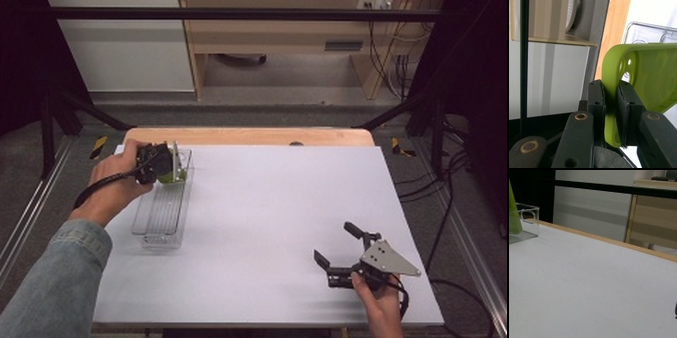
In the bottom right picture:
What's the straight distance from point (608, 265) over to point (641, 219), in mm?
1219 mm

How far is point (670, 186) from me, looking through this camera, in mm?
1357 mm

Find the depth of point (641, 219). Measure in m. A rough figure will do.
1.53 m

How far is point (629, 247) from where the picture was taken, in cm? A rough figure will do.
54 cm

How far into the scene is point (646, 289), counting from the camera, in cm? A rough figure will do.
32 cm

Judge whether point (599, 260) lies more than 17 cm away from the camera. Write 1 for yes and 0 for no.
1

